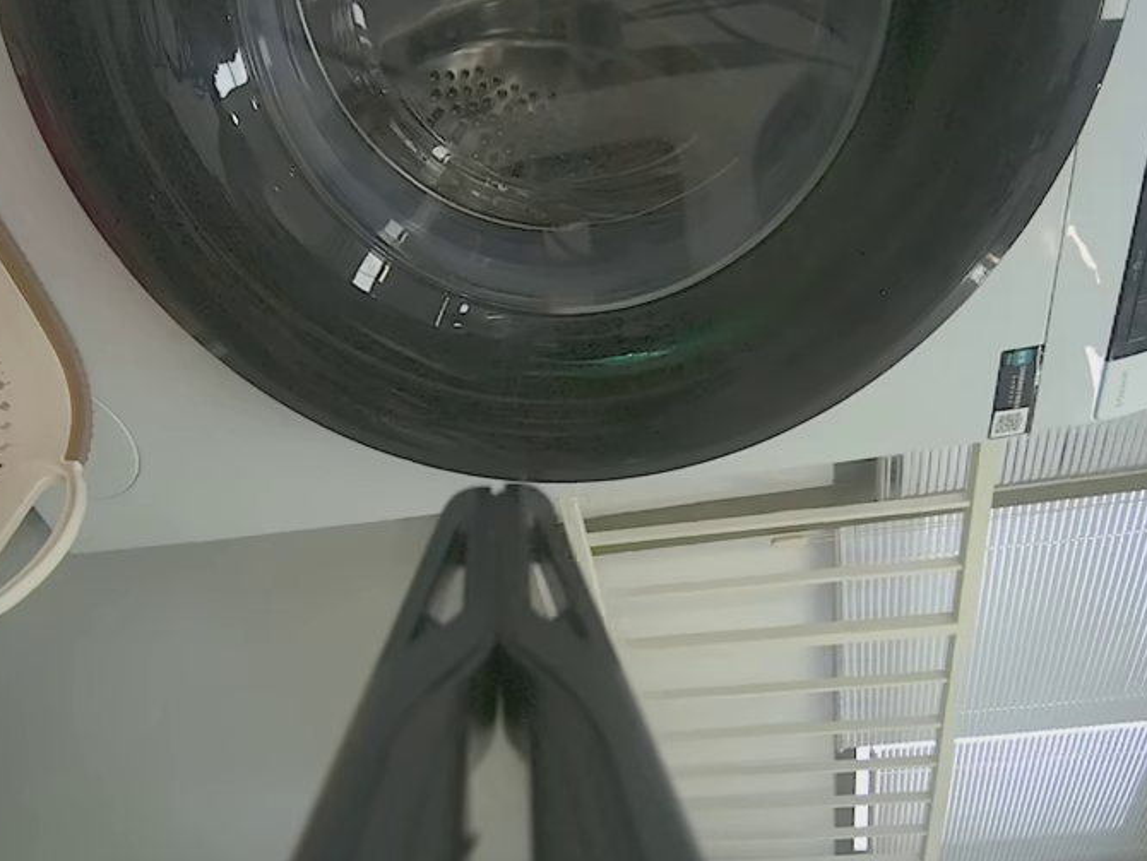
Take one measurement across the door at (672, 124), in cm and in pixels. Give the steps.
Actual size ≈ 47.3 cm
Edge pixels: (38, 124), (1081, 124)
Size in the image = 1081 - 38 = 1043 px
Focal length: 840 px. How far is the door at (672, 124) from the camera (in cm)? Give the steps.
Distance = focal length × actual size / size in the image = 840 × 47.3 / 1043 = 38.1 cm
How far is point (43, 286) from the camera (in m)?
0.49
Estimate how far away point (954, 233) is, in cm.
39.0
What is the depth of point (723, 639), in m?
2.13
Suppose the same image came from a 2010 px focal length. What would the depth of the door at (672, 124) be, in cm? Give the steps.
Distance = focal length × actual size / size in the image = 2010 × 47.3 / 1043 = 91.2 cm
